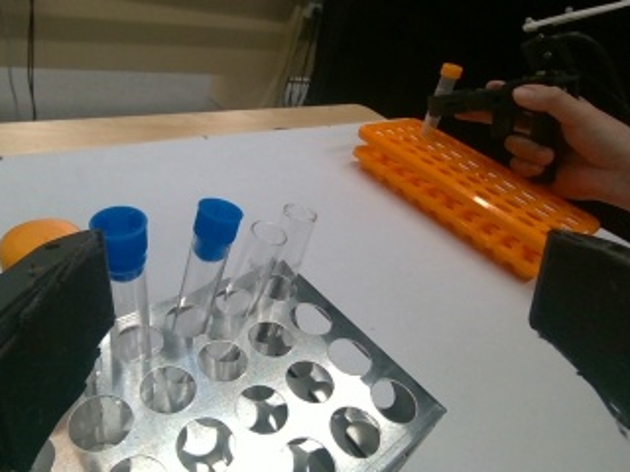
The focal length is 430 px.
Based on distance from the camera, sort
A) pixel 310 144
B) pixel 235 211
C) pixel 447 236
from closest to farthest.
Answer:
1. pixel 235 211
2. pixel 447 236
3. pixel 310 144

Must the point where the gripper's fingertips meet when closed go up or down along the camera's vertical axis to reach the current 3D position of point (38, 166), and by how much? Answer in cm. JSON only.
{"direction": "up", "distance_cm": 6.6}

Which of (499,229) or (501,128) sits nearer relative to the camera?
(499,229)

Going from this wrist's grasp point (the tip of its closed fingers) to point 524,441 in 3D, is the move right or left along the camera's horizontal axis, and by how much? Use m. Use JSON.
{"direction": "right", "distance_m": 0.126}

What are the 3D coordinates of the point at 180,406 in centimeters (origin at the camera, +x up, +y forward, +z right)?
(-5.6, 13.8, -4.5)

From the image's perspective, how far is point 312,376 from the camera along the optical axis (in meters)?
0.166

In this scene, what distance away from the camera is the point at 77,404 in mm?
126

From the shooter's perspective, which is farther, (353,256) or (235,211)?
(353,256)

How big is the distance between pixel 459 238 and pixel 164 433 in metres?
0.377

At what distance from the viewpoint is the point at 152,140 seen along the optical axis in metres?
0.460

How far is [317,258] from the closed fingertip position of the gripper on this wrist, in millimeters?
239

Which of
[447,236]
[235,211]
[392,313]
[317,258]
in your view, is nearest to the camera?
[235,211]

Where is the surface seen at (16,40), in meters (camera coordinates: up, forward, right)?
(0.592, 1.201, -0.899)

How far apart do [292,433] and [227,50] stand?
176.7 cm

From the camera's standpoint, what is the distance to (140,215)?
0.404 ft

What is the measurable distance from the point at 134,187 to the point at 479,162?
0.374 meters

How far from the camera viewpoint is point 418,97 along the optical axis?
1.365 metres

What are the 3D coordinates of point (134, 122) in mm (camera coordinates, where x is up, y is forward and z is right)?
(133, 483, -212)

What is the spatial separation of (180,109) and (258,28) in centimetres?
62.1

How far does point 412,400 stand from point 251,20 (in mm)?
1765

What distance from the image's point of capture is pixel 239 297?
17.5 centimetres

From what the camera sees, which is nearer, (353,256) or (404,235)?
(353,256)

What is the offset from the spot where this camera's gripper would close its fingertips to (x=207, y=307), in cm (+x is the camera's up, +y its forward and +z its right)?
(-2.1, 5.2, -4.2)

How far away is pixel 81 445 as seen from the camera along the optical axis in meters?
0.118

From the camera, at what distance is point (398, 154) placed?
462 mm

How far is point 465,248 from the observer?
0.435 metres

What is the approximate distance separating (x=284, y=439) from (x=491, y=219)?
13.08 inches
